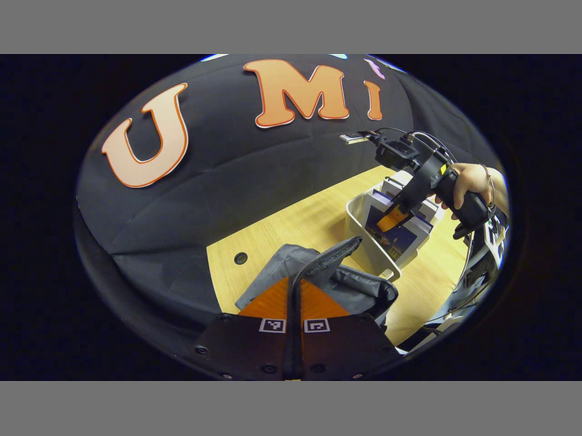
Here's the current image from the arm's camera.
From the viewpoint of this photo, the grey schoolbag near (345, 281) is thirty-four centimetres away.
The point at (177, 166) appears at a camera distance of twenty-eight centimetres.
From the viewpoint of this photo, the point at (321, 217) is fifty-eight centimetres away.
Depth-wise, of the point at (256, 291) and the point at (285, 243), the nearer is the point at (256, 291).
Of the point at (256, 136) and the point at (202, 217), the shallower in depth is the point at (256, 136).
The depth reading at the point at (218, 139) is thirty centimetres.
